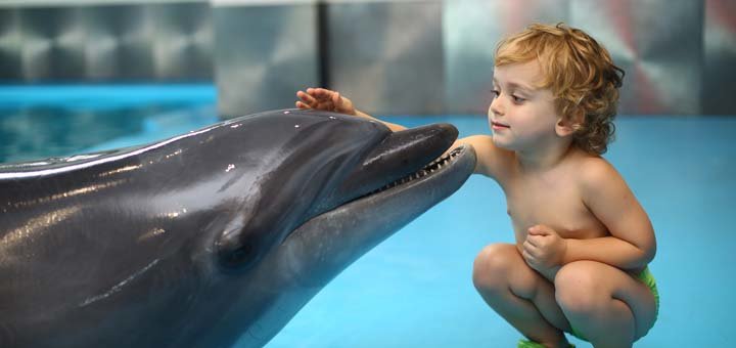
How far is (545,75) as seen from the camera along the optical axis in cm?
282

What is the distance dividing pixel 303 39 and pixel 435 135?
7.76 meters

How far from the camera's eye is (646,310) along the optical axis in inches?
116

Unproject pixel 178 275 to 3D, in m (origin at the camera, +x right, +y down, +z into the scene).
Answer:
(-0.44, 0.23, 2.17)

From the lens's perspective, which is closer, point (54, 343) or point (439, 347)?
point (54, 343)

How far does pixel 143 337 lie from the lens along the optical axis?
7.18 ft

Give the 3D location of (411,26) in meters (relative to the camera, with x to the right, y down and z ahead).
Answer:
(0.48, -1.63, 10.41)

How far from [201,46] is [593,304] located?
1403 centimetres

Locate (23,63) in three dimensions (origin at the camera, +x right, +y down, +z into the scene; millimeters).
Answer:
(-6259, -1994, 17062)

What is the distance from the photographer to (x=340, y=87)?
34.9 feet

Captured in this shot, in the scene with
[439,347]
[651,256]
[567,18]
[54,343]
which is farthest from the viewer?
[567,18]

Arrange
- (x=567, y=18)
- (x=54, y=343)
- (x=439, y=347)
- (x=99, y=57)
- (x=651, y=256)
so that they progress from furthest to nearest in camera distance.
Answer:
1. (x=99, y=57)
2. (x=567, y=18)
3. (x=439, y=347)
4. (x=651, y=256)
5. (x=54, y=343)

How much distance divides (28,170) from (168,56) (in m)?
14.3

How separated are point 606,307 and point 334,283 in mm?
1686

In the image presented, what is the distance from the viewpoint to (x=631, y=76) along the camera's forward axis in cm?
948

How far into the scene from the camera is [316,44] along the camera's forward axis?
10242mm

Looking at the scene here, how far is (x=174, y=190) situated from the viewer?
2221 millimetres

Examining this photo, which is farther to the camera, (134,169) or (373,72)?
(373,72)

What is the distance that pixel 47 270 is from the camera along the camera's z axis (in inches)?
85.0

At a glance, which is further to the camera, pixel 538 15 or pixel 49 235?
pixel 538 15

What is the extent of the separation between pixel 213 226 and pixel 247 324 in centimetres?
31

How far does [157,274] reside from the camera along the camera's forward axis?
216 centimetres

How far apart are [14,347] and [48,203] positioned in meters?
0.35
